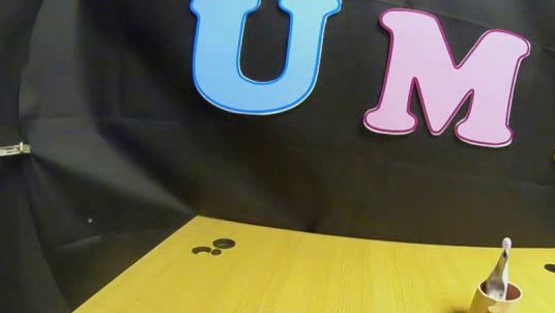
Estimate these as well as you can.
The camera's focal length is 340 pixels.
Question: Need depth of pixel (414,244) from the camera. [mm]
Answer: 730 mm

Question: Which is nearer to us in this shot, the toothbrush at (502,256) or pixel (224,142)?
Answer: the toothbrush at (502,256)

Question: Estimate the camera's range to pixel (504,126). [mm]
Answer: 576 mm

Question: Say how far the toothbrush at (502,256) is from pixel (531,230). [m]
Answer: 0.402 m

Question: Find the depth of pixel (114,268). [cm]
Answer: 71.7 cm

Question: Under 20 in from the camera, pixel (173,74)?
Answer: no

